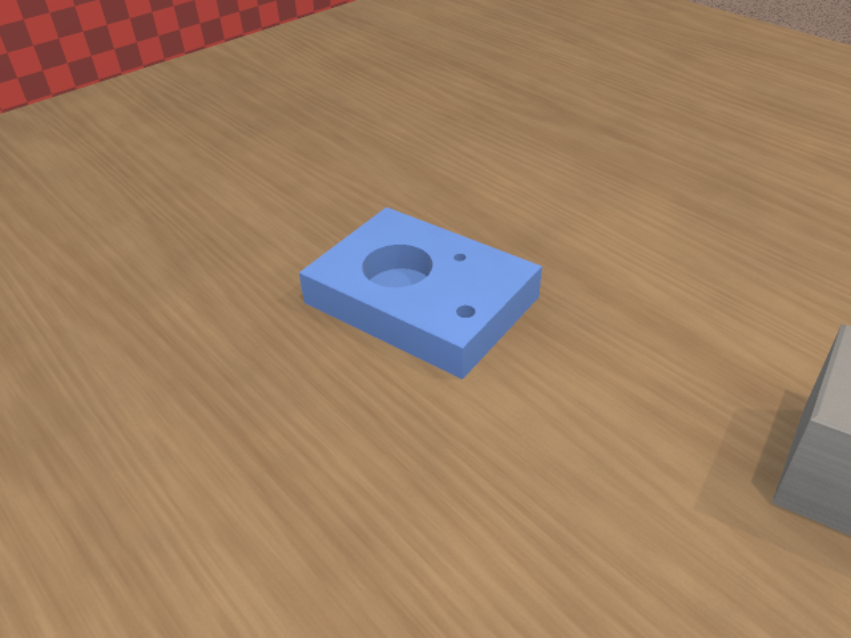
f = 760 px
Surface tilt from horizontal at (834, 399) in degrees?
0
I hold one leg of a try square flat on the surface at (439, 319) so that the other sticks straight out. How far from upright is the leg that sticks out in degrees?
0
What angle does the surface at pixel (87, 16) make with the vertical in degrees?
0
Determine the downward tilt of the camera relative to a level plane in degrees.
41
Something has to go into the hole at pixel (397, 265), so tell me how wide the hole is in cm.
3
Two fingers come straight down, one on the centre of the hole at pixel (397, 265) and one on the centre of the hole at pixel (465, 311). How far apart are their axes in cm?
4
